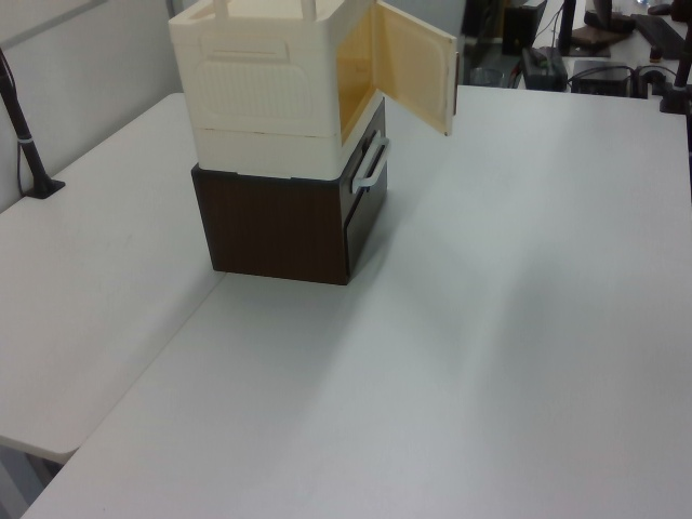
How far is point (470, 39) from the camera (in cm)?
96.8
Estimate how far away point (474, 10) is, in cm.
91.7
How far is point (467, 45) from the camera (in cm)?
97.1
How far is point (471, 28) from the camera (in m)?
0.938
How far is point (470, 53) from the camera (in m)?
0.978
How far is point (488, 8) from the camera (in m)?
0.941
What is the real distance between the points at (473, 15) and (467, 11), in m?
0.010
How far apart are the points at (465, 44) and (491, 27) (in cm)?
10.2
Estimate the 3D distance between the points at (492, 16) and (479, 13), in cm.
12.9
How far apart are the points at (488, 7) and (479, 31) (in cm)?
3.8
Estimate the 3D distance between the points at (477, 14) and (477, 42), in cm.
5.8
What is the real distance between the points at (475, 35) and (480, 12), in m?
0.033
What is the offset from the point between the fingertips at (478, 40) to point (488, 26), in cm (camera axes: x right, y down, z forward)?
2.0, -3.0, 2.4
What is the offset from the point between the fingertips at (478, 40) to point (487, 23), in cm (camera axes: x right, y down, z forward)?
1.8, -3.4, 2.1
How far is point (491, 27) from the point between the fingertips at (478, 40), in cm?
4.4
